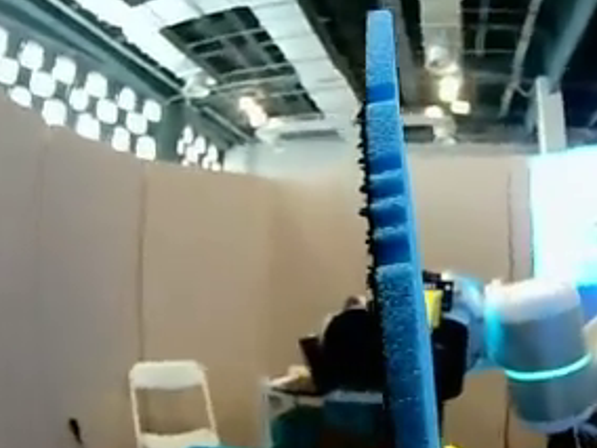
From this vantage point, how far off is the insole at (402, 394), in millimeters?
Looks like 66 mm.
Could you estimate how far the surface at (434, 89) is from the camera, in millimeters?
About 7323 mm.
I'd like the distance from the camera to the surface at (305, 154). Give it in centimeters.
The surface at (305, 154) sits about 871.7 cm away.
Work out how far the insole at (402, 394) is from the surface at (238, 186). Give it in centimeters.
Roughly 276.4 cm in a straight line.
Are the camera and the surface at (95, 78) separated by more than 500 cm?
Yes.
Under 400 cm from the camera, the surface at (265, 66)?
No.
